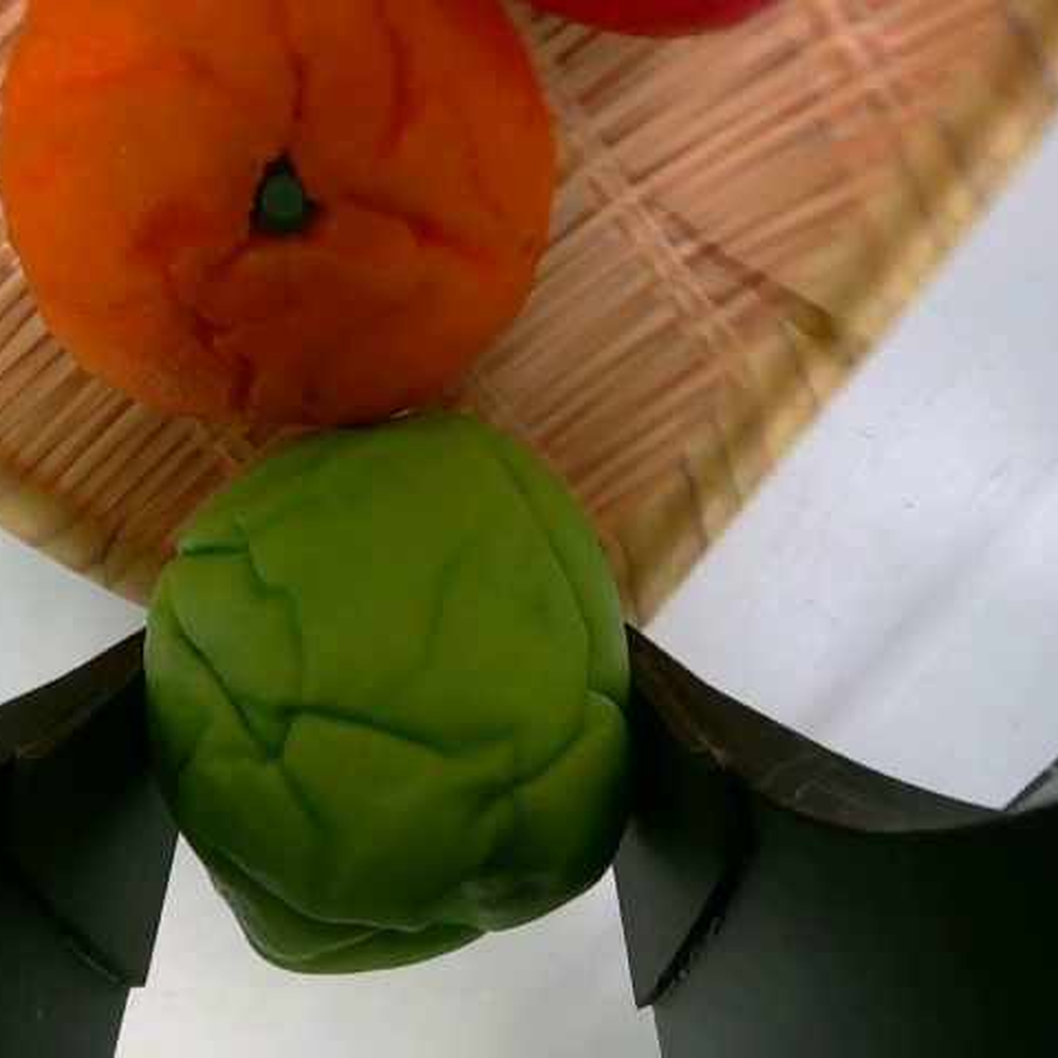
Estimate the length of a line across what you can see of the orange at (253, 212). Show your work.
Real size ≈ 5.5 cm
Opposite edges: (7, 212), (547, 212)
Size in pixels = 547 − 7 = 540 px
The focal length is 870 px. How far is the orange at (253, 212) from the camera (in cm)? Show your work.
Distance = focal length × real size ÷ size in pixels = 870 × 5.5 ÷ 540 = 8.9 cm
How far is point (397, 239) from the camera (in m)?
0.09
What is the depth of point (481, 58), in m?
0.08
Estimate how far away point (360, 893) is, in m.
0.10
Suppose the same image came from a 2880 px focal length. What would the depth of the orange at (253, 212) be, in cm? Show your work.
Distance = focal length × real size ÷ size in pixels = 2880 × 5.5 ÷ 540 = 29.3 cm
